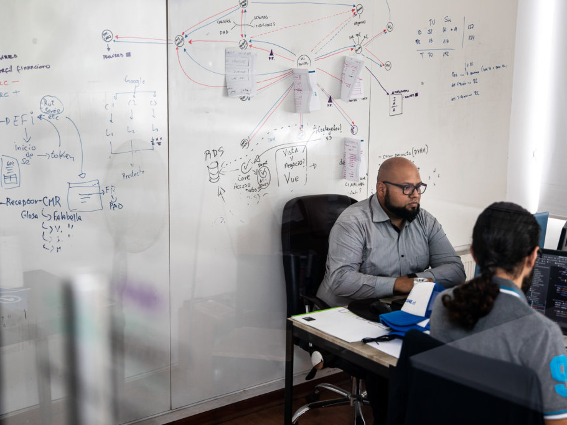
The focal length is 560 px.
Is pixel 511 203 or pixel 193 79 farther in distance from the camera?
pixel 193 79

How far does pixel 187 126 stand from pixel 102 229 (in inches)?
23.5

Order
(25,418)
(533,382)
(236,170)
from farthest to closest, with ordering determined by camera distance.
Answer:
(236,170) > (25,418) > (533,382)

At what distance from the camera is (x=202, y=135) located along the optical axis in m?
2.63

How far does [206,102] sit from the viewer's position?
2626 millimetres

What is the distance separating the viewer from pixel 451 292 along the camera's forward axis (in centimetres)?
142

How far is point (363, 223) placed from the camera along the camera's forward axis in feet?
8.75

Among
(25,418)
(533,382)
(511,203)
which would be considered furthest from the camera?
(25,418)

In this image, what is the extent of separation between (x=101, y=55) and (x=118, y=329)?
117cm

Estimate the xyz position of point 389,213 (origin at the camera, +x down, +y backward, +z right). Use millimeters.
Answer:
(3, -2680, 512)

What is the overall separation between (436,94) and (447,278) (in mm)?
1513

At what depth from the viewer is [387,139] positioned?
3.34m

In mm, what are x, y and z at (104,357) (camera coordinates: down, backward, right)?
(626, -2436, -773)

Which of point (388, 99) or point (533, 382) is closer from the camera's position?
point (533, 382)

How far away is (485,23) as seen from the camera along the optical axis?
12.1 ft

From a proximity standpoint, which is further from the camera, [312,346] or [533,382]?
[312,346]

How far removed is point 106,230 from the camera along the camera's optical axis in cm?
239

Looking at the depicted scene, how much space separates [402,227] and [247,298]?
2.85 ft

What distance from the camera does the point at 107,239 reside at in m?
2.40

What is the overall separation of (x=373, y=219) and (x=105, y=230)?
4.01 feet

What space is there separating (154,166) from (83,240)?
44 centimetres

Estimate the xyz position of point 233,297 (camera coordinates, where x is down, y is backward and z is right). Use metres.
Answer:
(0.43, -2.84, -0.25)

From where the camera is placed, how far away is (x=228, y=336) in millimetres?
2843
